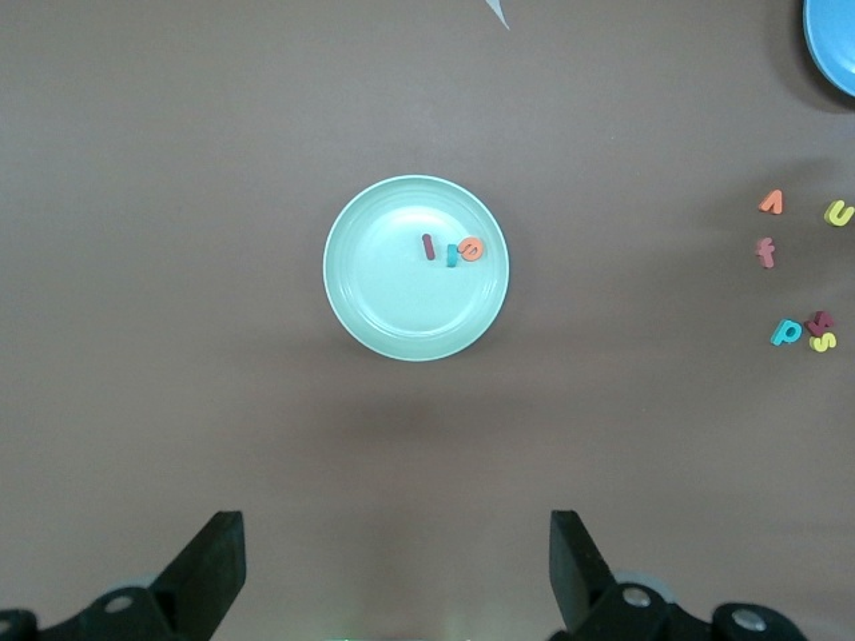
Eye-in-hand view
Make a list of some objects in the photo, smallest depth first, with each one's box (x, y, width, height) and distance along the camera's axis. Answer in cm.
- mint green plate: [323, 175, 186, 186]; 57.0 cm
- red letter: [806, 311, 28, 27]; 58.2 cm
- yellow letter: [810, 333, 26, 20]; 58.7 cm
- blue letter: [771, 319, 32, 27]; 58.7 cm

